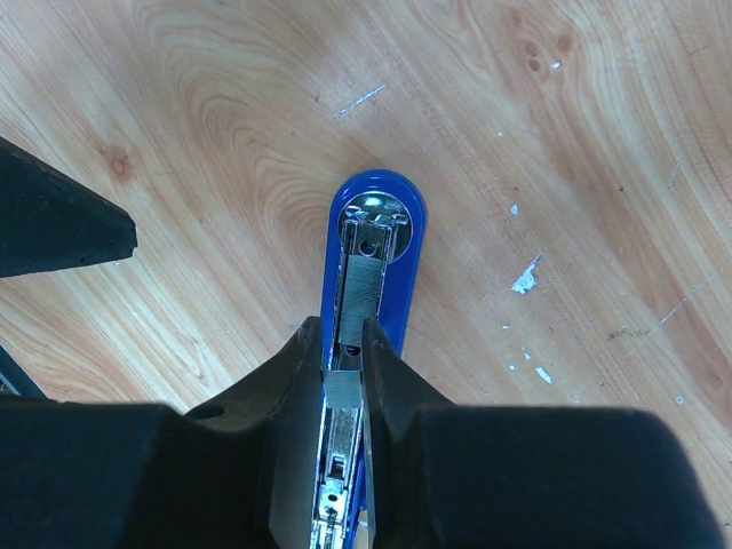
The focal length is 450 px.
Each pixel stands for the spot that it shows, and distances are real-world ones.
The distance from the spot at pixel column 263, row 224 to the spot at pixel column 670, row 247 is 15.7 centimetres.
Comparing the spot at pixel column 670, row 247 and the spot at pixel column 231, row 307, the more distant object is the spot at pixel column 231, row 307.
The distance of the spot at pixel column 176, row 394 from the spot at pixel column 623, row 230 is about 20.6 centimetres.
